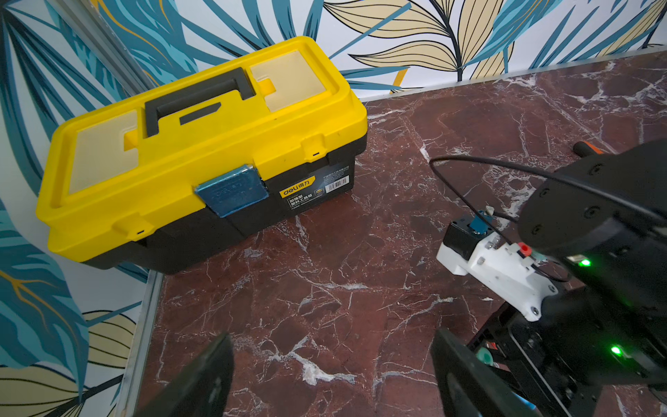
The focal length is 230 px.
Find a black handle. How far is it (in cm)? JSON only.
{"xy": [230, 81], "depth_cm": 29.5}
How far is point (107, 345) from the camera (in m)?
0.34
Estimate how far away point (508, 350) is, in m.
0.18
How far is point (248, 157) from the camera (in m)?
0.25
